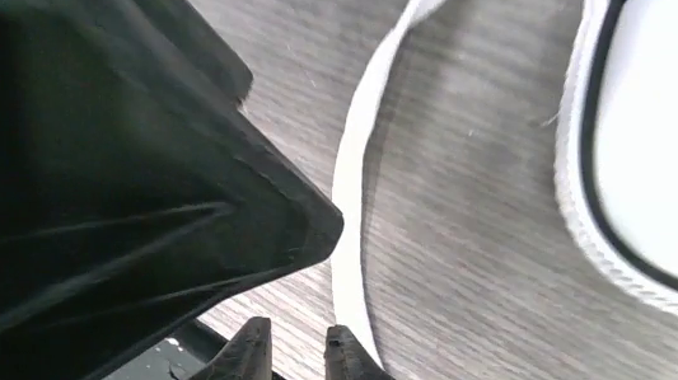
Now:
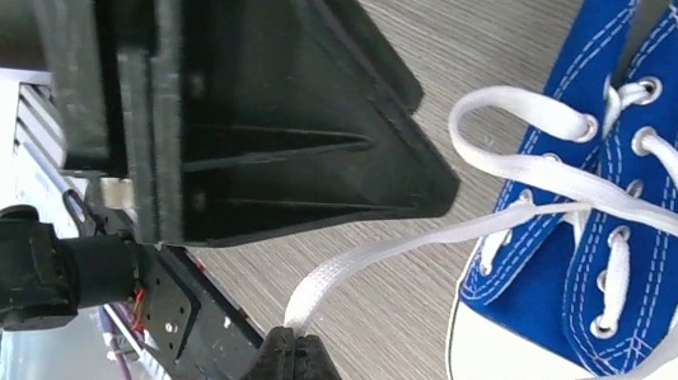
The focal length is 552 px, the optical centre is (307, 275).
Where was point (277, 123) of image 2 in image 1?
moved
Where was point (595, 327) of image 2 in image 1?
out of view
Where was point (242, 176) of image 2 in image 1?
moved
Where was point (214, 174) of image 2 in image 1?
moved
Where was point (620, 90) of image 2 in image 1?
out of view
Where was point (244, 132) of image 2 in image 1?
moved
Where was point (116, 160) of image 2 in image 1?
moved
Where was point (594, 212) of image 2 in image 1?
out of view
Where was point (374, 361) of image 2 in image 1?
[371, 278]
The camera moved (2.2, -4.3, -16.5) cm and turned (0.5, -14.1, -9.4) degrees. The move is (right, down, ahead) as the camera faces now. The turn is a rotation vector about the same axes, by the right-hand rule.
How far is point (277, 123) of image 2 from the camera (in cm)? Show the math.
Match in image 1: it moved, so can't triangulate
Depth by eye: about 13.2 cm
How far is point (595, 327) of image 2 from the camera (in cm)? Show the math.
Match in image 1: out of view, so can't triangulate
Depth by eye: about 20.2 cm
